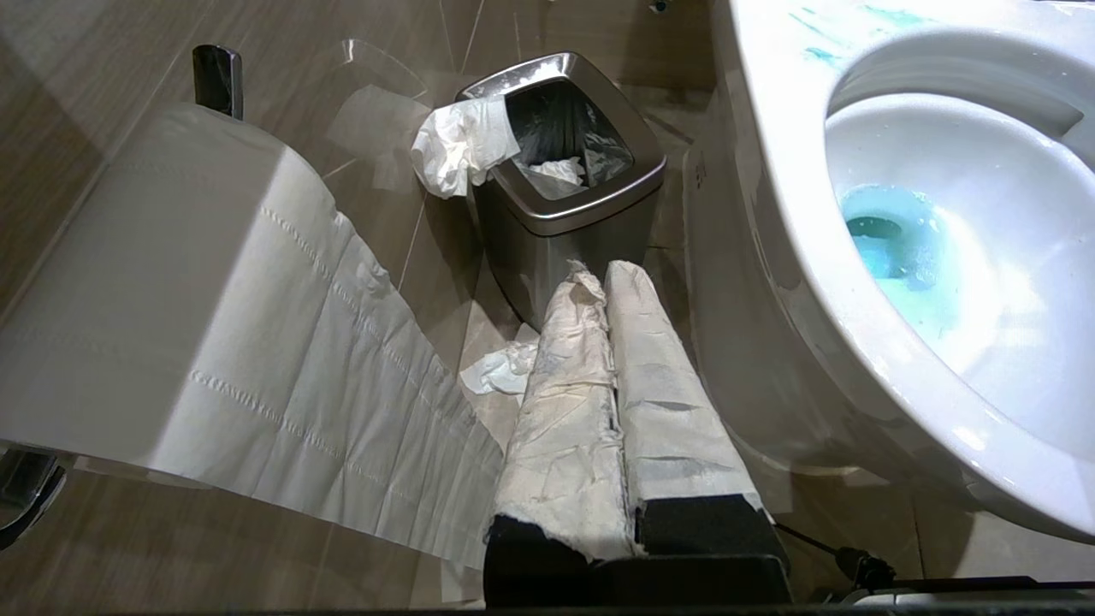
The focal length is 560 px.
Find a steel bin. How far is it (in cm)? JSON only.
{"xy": [591, 205], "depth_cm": 55.4}
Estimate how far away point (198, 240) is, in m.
0.159
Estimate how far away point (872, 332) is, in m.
0.351
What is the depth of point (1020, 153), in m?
0.524
